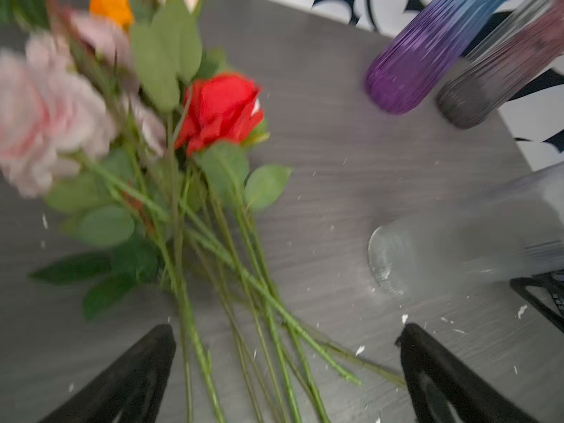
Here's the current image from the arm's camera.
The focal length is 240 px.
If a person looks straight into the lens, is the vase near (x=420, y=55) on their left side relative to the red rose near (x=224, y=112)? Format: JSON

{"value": "yes"}

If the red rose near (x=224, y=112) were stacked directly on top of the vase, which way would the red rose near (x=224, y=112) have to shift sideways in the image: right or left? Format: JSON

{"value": "right"}

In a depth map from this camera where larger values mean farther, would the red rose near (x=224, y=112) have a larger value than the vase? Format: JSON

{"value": "no"}

